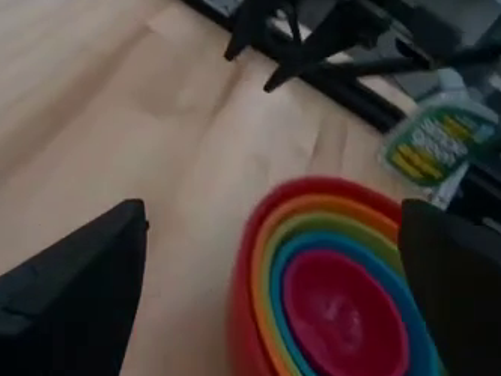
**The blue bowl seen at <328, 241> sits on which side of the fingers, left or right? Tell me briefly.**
Right, judging by the image.

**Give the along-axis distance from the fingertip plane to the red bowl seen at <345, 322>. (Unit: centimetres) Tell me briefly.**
Roughly 23.5 cm.

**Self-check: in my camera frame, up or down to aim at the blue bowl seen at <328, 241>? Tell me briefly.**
Down from the camera's view.

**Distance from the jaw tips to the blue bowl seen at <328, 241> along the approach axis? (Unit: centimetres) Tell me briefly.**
The blue bowl seen at <328, 241>: 27.2 cm.

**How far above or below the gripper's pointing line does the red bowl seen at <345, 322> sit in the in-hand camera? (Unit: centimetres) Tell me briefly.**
Approximately 22.9 cm down.

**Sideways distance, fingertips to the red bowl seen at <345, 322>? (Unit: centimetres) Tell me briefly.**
That's 8.0 cm right.

